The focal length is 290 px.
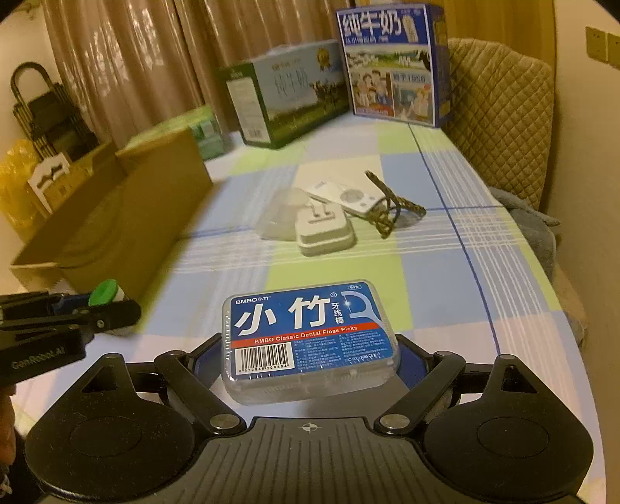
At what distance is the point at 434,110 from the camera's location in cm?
49.5

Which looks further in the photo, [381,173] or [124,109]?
[124,109]

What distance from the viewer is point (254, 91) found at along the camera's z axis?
48.5 cm

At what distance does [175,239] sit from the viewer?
16.39 inches

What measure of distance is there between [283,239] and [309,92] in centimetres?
40.4

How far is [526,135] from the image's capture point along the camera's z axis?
0.557 metres

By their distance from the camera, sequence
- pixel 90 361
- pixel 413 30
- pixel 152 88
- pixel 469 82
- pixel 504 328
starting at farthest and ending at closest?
pixel 152 88, pixel 469 82, pixel 413 30, pixel 90 361, pixel 504 328

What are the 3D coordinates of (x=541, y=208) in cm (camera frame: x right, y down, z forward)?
(80.0, -20.5, 74.5)

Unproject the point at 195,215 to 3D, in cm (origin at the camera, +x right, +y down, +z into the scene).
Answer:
(-19.2, -8.8, 45.6)

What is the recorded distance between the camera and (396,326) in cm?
24.6

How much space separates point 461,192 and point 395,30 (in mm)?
370

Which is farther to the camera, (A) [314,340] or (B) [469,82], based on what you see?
(B) [469,82]

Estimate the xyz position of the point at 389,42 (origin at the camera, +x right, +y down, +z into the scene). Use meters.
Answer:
(0.162, -0.462, 0.441)

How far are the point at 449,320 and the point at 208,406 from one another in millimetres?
231

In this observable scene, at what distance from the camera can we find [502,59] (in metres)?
0.451

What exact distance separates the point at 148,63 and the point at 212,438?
1856 millimetres

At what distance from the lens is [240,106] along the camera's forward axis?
54.6 centimetres

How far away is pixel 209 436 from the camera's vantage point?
53 mm

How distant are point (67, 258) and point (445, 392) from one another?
1.087ft

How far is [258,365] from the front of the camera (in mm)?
109

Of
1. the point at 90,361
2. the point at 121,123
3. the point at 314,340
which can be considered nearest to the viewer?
the point at 314,340

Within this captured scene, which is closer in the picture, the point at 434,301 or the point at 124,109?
the point at 434,301

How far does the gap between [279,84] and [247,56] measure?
1080mm
